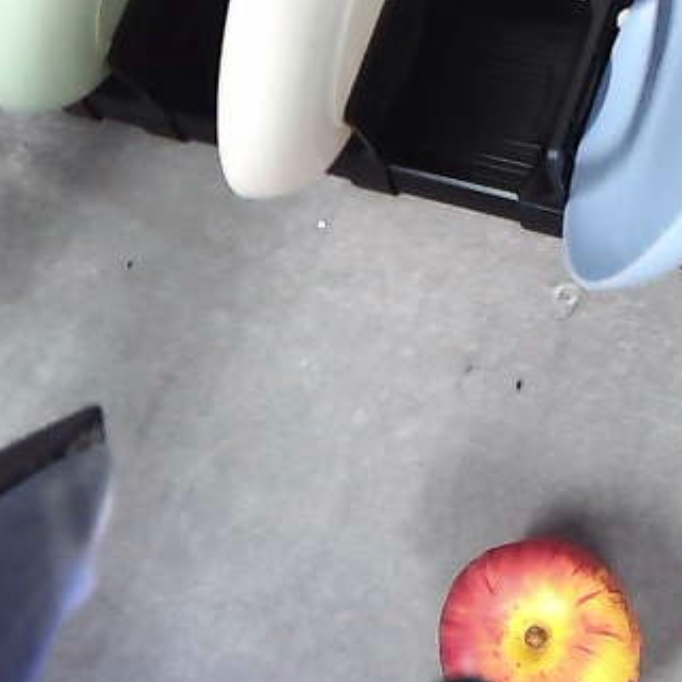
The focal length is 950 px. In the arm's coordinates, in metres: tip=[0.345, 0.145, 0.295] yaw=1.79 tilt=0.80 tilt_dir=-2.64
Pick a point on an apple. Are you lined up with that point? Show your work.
Apple: at (540, 638)
Where the gripper would land if it went straight down: (629, 573)
Gap right in the image ~ -0.026 m
Gap up in the image ~ -0.025 m
Image right, in the arm's axes = (cos(yaw), sin(yaw)) = (cos(1.79), sin(1.79)) = (-0.217, 0.976)
Image up, in the arm's axes = (-sin(yaw), cos(yaw)) = (-0.976, -0.217)
Move = gap right * image right + gap up * image up = -0.026 * (-0.217, 0.976) + (-0.025) * (-0.976, -0.217) = (0.030, -0.020) m
Target = tip + move = (0.345, 0.145) + (0.030, -0.020) = (0.375, 0.125) m
Length of the move = sqrt(0.030**2 + (-0.020)**2) = 0.036 m
Lined up (within 0.02 m)? 0.036 >= 0.02, so no
